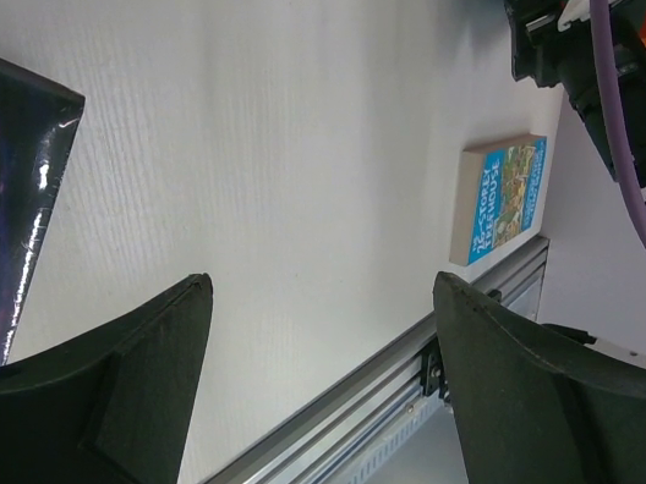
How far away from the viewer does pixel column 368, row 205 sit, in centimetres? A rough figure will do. Around 41 cm
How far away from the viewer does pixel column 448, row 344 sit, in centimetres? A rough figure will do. Around 13 cm
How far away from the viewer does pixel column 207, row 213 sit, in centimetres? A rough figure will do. Around 28 cm
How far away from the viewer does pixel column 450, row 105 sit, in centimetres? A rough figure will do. Around 46 cm
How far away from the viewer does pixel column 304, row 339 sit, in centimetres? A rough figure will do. Around 39 cm
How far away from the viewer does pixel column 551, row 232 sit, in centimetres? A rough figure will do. Around 83 cm
